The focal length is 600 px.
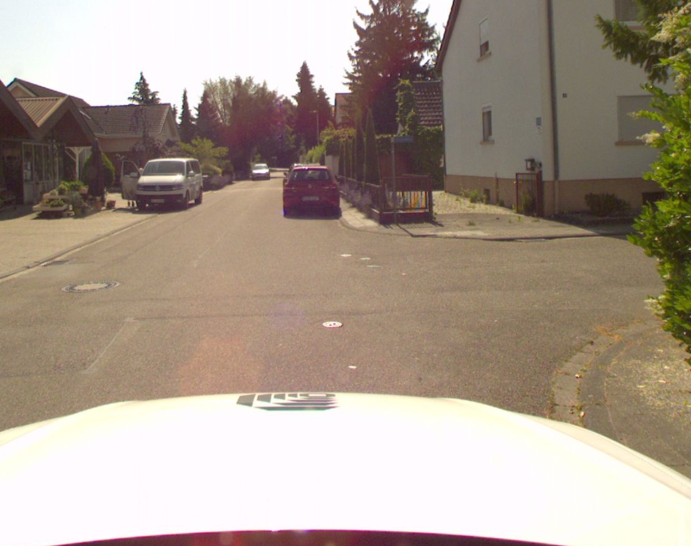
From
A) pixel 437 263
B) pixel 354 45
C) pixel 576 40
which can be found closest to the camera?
pixel 437 263

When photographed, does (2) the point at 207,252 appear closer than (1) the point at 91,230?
Yes

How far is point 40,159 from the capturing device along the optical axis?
2458 centimetres

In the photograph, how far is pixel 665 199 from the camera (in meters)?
4.24

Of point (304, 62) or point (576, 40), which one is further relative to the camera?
point (304, 62)

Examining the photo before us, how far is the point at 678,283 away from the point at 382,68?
54131 millimetres

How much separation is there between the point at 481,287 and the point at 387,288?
1.14m

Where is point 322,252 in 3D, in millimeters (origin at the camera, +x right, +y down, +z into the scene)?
(-441, -373, 10609)

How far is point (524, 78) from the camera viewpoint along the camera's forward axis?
52.7ft

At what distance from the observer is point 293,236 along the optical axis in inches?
517

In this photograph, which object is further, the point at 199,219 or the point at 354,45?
the point at 354,45

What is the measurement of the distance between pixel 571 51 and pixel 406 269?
9.28 meters

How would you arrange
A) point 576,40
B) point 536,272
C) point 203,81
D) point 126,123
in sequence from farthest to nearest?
point 203,81, point 126,123, point 576,40, point 536,272

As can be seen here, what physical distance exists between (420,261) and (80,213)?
49.8ft

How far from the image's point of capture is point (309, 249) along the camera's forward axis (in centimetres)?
1117

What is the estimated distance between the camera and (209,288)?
24.8 feet

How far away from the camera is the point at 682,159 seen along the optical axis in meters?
3.51

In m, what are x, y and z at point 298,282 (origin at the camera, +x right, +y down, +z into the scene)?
(-0.65, 0.10, 7.92)

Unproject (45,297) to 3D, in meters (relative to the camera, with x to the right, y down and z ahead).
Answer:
(-3.82, 0.32, 7.48)

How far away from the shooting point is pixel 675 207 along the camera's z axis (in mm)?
3794

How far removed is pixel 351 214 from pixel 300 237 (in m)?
5.26

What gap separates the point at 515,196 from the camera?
1763 centimetres

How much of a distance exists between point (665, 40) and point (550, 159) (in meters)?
11.5
